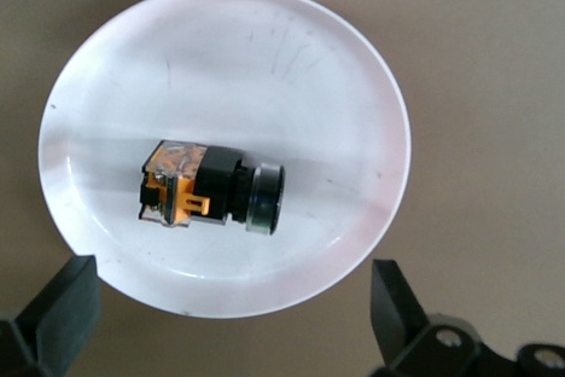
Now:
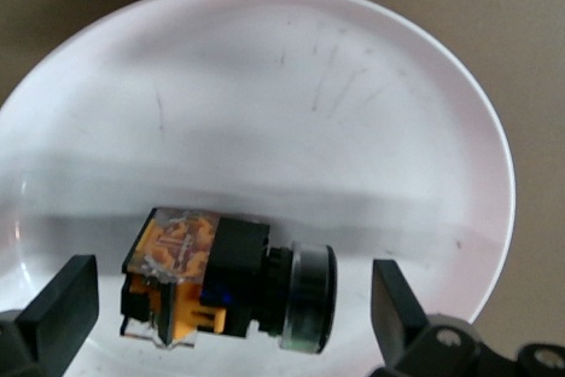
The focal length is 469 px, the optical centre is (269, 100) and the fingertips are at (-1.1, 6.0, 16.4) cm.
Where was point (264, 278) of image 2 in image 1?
[235, 180]
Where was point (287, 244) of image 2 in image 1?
[253, 166]
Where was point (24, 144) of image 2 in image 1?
[78, 90]
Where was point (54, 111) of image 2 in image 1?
[98, 69]
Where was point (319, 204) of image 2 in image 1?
[277, 142]
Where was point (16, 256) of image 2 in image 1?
[67, 173]
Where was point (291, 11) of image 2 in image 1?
[257, 4]
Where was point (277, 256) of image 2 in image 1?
[244, 169]
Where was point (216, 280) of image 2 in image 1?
[203, 180]
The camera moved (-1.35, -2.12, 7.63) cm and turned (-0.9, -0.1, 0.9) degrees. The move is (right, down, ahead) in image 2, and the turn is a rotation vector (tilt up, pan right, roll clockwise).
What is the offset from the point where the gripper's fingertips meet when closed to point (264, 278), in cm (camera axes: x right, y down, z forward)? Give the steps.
Match in image 1: (235, 180)
Lens distortion: small
Corrected for the turn = (235, 180) rotated by (0.9, 0.1, -0.9) degrees = (237, 173)
Parallax in y = 173 - 278 = -105 px
Pixels from centre = 173 - 100 = 73 px
Depth = (focal length * move down - pixels from centre * move ahead) / parallax = (469 * (-2.12) - 73 * 7.63) / (-105) = (-994.28 - 556.99) / (-105) = -1551.27 / (-105) = 14.8 cm
Right of the camera = (x - centre x) * depth / focal length = (264 - 269) * 14.8 / 469 = -0.2 cm
Down from the camera = (y - centre y) * depth / focal length = (278 - 100) * 14.8 / 469 = 5.6 cm
From the fingertips = (right, down, depth) - fingertips = (-0.2, 5.6, 14.8) - (-1.1, 6.0, 16.4) = (0.9, -0.4, -1.6) cm
Would the fingertips close on that exact spot? yes
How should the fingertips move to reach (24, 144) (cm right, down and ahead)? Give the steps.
Match in image 1: (78, 90)
Lens distortion: small
Corrected for the turn = (78, 90) rotated by (0.9, 0.1, -0.9) degrees = (79, 86)
Parallax in y = 86 - 144 = -58 px
Pixels from centre = 86 - 100 = -14 px
Depth = (focal length * move down - pixels from centre * move ahead) / parallax = (469 * (-2.12) - (-14) * 7.63) / (-58) = (-994.28 - (-106.82)) / (-58) = -887.46 / (-58) = 15.3 cm
Right of the camera = (x - centre x) * depth / focal length = (24 - 269) * 15.3 / 469 = -8.0 cm
Down from the camera = (y - centre y) * depth / focal length = (144 - 100) * 15.3 / 469 = 1.4 cm
From the fingertips = (right, down, depth) - fingertips = (-8.0, 1.4, 15.3) - (-1.1, 6.0, 16.4) = (-6.9, -4.6, -1.1) cm
Would the fingertips close on that exact spot? no
